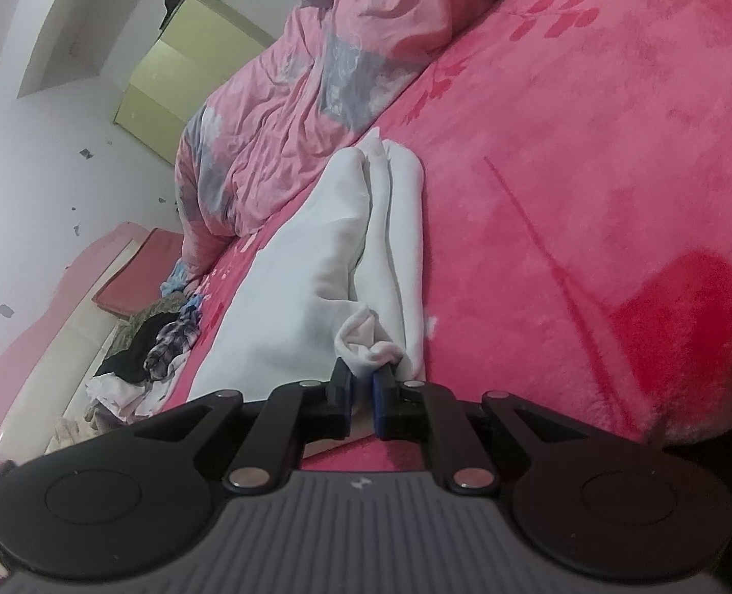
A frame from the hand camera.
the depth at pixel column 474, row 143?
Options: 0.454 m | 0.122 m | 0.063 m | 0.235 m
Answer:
0.235 m
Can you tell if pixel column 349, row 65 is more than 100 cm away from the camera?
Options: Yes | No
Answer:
No
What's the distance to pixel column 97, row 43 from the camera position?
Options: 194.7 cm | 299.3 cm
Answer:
194.7 cm
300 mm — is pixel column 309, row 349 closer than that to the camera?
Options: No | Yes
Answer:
Yes
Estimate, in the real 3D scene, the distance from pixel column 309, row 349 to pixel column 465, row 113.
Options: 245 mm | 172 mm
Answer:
245 mm
